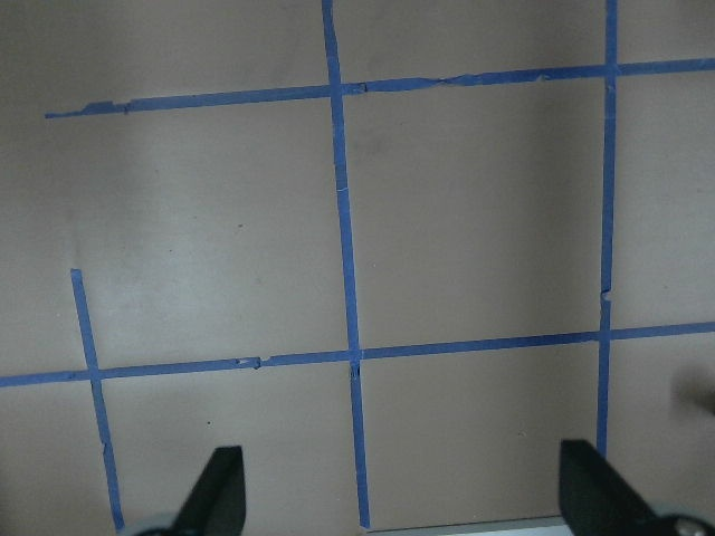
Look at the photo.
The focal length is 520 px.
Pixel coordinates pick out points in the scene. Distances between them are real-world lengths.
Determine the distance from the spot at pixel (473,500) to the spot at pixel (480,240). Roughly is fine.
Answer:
~27 centimeters
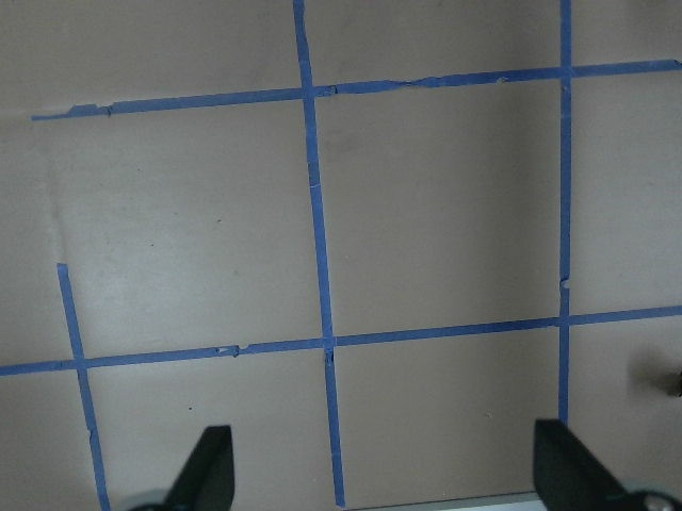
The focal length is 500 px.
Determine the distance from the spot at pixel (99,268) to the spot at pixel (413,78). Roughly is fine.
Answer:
~34 centimeters
